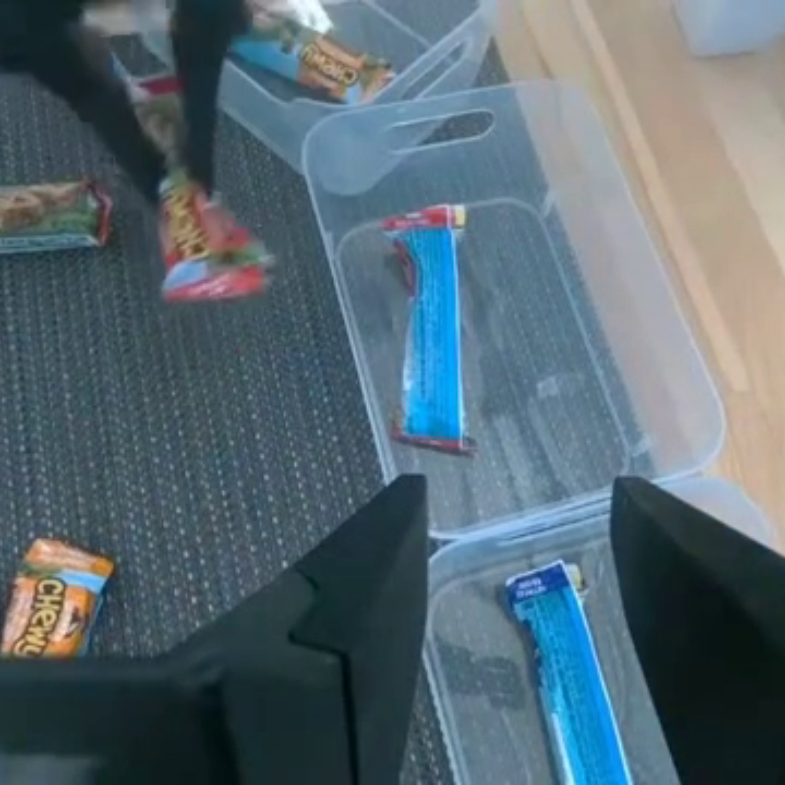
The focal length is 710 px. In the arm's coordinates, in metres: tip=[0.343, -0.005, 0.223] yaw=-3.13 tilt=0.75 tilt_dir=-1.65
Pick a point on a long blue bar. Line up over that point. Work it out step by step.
Long blue bar: at (435, 328)
Spot straight below the gripper: (422, 625)
Error right in the picture ≈ 0.004 m
Error up in the picture ≈ 0.138 m
Picture right, in the arm's axes = (cos(yaw), sin(yaw)) = (cos(-3.13), sin(-3.13)) = (-1.000, -0.012)
Picture up, in the arm's axes = (-sin(yaw), cos(yaw)) = (0.012, -1.000)
Move = error right * picture right + error up * picture up = 0.004 * (-1.000, -0.012) + 0.138 * (0.012, -1.000) = (-0.002, -0.138) m
Target = tip + move = (0.343, -0.005) + (-0.002, -0.138) = (0.341, -0.143) m
Distance to move = sqrt((-0.002)^2 + (-0.138)^2) = 0.138 m
Already lined up (within 0.02 m)? 0.138 >= 0.02, so no
